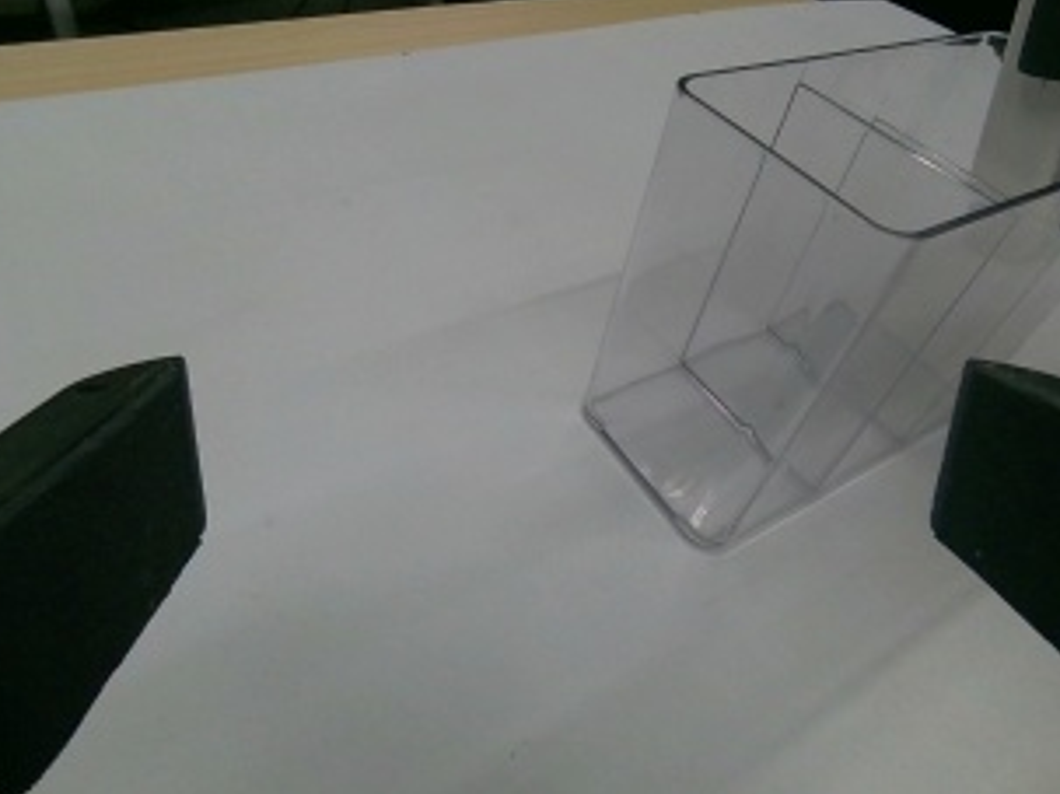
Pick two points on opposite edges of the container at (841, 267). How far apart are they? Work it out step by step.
Actual size ~ 15.8 cm
Opposite edges: (624, 461), (998, 49)
Size in the image = sqrt((998 - 624)**2 + (461 - 49)**2) = 556 px
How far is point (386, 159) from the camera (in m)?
0.308
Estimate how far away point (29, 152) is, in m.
0.276
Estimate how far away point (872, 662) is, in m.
0.185
